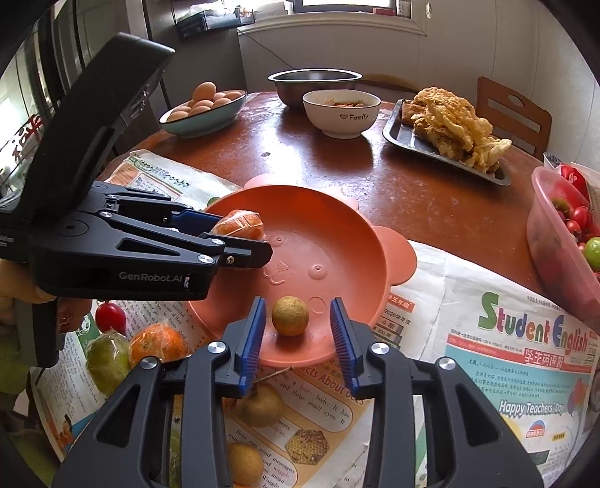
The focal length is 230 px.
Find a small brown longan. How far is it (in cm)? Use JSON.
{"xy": [290, 315], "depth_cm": 12.8}
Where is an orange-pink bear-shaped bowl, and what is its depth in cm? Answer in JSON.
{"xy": [338, 210], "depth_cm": 17.7}
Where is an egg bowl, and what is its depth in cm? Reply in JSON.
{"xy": [204, 116], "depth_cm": 32.4}
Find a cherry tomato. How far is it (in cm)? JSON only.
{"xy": [111, 317], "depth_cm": 13.1}
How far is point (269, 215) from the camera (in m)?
0.197
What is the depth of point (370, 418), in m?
0.103
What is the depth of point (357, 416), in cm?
10.5
